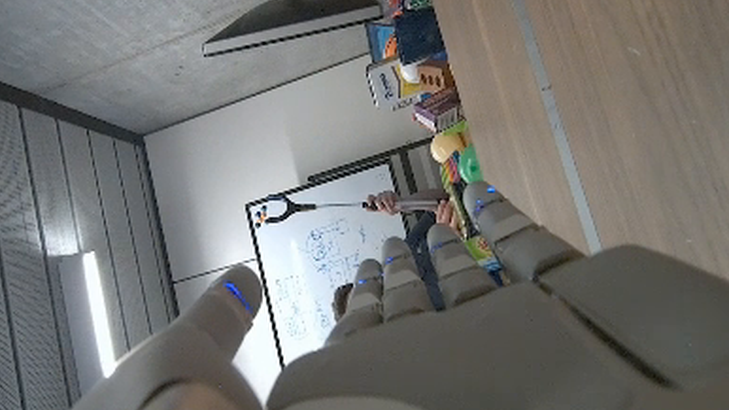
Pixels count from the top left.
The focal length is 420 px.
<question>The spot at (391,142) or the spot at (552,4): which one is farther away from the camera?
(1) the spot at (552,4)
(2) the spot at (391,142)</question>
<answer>2</answer>
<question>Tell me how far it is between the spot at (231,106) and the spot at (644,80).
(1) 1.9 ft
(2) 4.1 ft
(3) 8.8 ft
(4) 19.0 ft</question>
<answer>3</answer>
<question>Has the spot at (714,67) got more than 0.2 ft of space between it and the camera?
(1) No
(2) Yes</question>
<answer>2</answer>
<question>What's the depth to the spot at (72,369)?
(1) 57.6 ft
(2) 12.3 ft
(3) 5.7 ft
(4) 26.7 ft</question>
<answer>3</answer>
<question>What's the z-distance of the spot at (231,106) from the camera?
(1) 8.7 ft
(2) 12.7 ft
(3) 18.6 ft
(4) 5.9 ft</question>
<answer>1</answer>
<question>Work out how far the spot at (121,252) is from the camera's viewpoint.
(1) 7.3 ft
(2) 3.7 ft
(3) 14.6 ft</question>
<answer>1</answer>
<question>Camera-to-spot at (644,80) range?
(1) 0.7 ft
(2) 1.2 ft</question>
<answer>1</answer>
